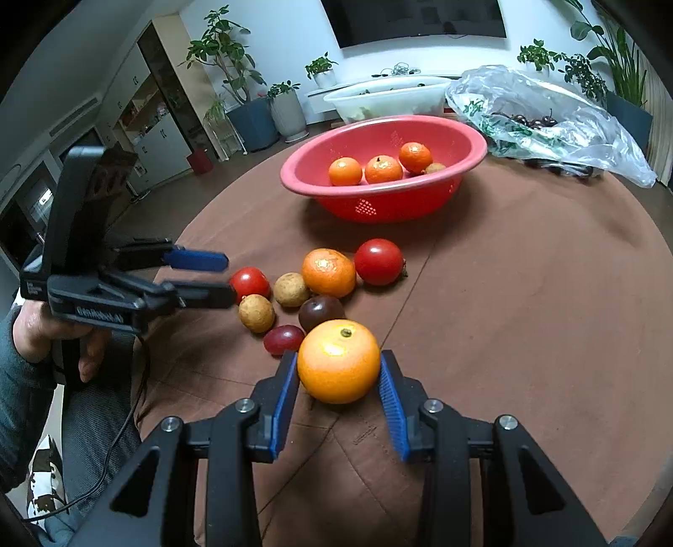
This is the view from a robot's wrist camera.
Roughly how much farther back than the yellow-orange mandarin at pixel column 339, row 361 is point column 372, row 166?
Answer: 133 millimeters
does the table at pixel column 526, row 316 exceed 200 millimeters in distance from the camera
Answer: No
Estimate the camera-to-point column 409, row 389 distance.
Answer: 89 millimeters
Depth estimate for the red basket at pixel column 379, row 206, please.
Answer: 180 millimeters
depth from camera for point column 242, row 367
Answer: 165 millimeters
